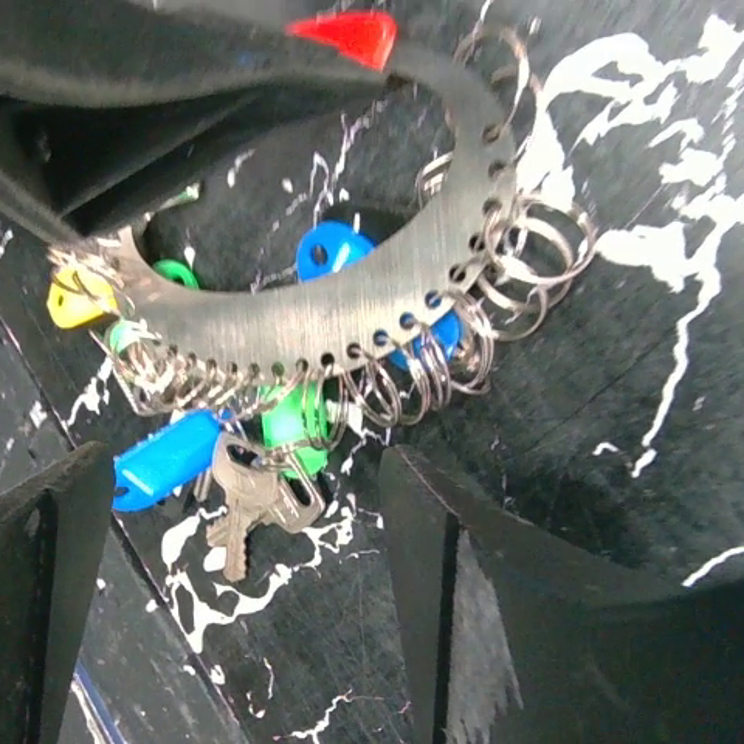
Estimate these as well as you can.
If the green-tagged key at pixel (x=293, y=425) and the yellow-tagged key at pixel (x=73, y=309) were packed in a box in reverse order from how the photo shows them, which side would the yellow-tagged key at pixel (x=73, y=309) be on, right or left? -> Right
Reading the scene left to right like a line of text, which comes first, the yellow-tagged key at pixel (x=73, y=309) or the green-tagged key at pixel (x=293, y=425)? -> The yellow-tagged key
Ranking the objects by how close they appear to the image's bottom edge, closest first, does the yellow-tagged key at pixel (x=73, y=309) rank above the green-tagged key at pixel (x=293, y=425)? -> No
